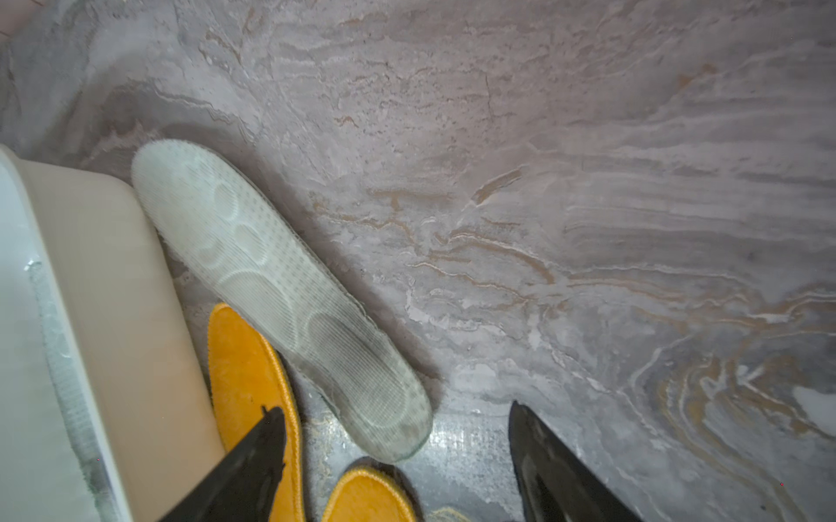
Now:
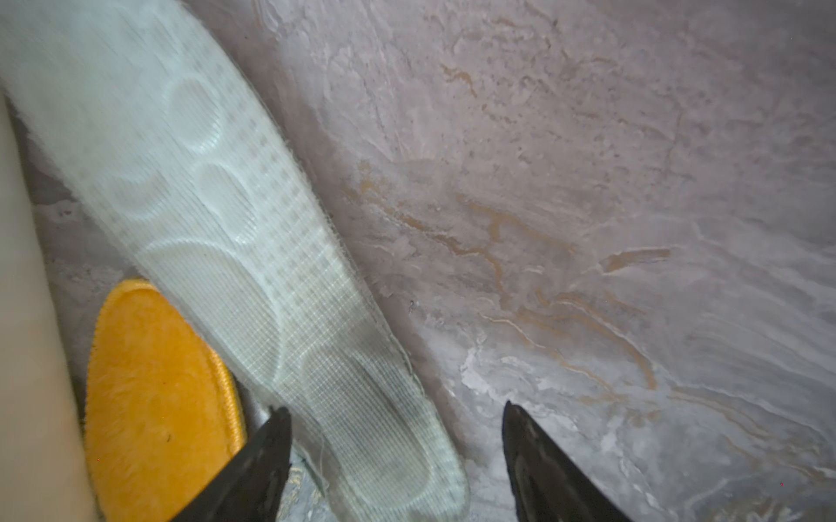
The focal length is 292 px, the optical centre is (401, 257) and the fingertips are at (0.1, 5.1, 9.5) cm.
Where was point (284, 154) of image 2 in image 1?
[264, 203]
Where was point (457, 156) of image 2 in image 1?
[359, 166]
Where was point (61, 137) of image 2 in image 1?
[176, 236]
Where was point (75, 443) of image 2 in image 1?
[209, 413]
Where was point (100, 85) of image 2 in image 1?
[186, 204]
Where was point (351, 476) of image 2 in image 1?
[356, 405]
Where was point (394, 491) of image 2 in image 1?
[385, 410]
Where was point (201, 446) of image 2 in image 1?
[267, 400]
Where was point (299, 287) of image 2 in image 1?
[294, 280]
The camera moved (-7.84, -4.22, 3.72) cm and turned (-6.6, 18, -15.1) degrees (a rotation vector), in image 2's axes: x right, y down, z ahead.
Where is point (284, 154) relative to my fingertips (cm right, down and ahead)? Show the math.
Same point in image 1: (264, 203)
Lens distortion: small
Without the rotation = (264, 203) rotated by (6.6, -18, 15.1) degrees = (151, 92)
Parallax in x = 151 - 284 = -133 px
Pixels from centre = 151 - 401 = -250 px
Depth = (focal length * move right - pixels from centre * move ahead) / parallax = (292 * (-7.84) - (-250) * 3.72) / (-133) = (-2289.28 - (-930)) / (-133) = -1359.28 / (-133) = 10.2 cm
Right of the camera: about -4.0 cm
Down from the camera: about -3.4 cm
From the fingertips = (right, down, depth) - fingertips = (-4.0, -3.4, 10.2) - (0.1, 5.1, 9.5) = (-4.1, -8.5, 0.7) cm
Between the fingers? no
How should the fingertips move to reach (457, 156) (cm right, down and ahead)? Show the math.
Same point in image 1: (359, 166)
Lens distortion: small
Without the rotation = (359, 166) rotated by (6.6, -18, 15.1) degrees = (289, 95)
Parallax in x = 289 - 457 = -168 px
Pixels from centre = 289 - 401 = -112 px
Depth = (focal length * move right - pixels from centre * move ahead) / parallax = (292 * (-7.84) - (-112) * 3.72) / (-168) = (-2289.28 - (-416.64)) / (-168) = -1872.64 / (-168) = 11.1 cm
Right of the camera: about 2.1 cm
Down from the camera: about -3.6 cm
From the fingertips = (right, down, depth) - fingertips = (2.1, -3.6, 11.1) - (0.1, 5.1, 9.5) = (2.0, -8.7, 1.6) cm
Between the fingers? no
